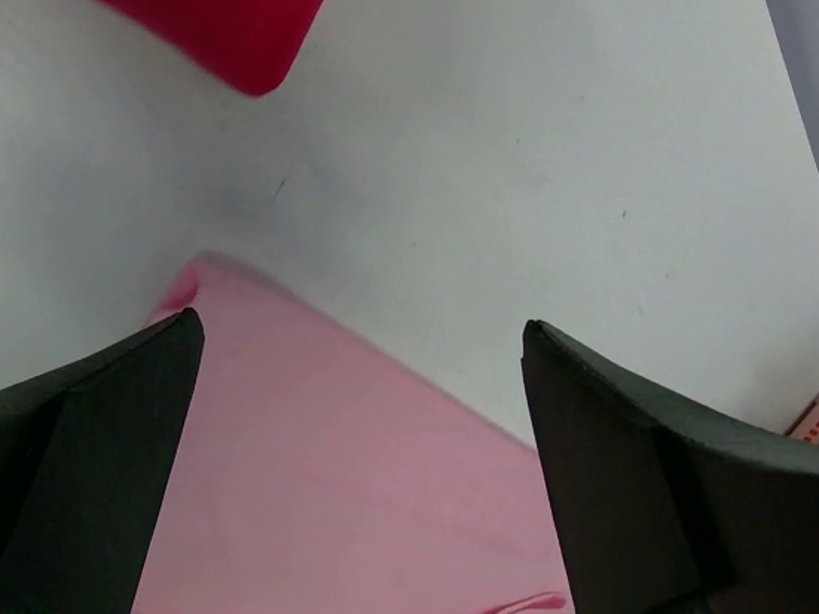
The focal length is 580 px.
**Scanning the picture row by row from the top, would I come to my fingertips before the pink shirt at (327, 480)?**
Yes.

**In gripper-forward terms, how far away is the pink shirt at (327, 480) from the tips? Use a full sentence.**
The gripper's remaining advance to be level with the pink shirt at (327, 480) is 39 millimetres.

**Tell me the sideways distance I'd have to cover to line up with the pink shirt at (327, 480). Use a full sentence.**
The lateral move that lines the hand up with the pink shirt at (327, 480) is 28 millimetres to the left.

